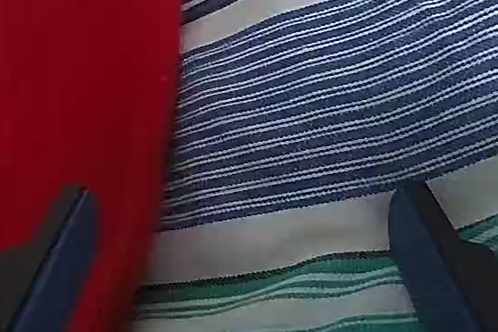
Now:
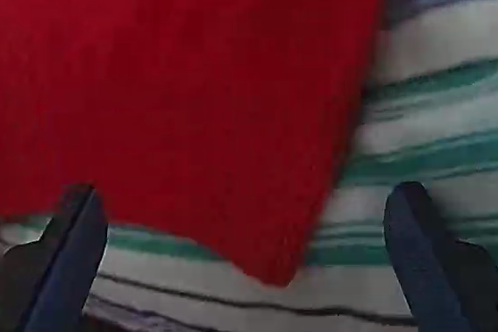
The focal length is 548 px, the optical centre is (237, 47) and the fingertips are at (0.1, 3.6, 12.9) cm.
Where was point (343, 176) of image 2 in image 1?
out of view
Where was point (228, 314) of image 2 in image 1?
out of view
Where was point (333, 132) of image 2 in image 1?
[104, 327]
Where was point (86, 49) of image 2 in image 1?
out of view
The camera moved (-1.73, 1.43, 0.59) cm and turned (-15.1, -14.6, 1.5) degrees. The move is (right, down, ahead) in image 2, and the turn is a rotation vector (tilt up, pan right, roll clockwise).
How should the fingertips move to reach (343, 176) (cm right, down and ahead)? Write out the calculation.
In image 1: out of view, so can't triangulate
Estimated depth ≈ 12.5 cm
Right of the camera = (x - centre x) × depth / focal length = (343 - 237) × 12.5 / 548 = 2.4 cm
Down from the camera = (y - centre y) × depth / focal length = (176 - 47) × 12.5 / 548 = 2.9 cm
Offset = (right, down, depth) - fingertips = (2.4, 2.9, 12.5) - (0.1, 3.6, 12.9) = (2.3, -0.7, -0.4) cm
Would closing now pinch that exact spot? maybe
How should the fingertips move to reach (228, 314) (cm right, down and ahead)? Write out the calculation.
In image 1: out of view, so can't triangulate
Estimated depth ≈ 14.7 cm
Right of the camera ≈ -0.3 cm
Down from the camera ≈ 7.8 cm
Offset = (right, down, depth) - fingertips = (-0.3, 7.8, 14.7) - (0.1, 3.6, 12.9) = (-0.4, 4.2, 1.8) cm
Would closing now pinch that exact spot? no
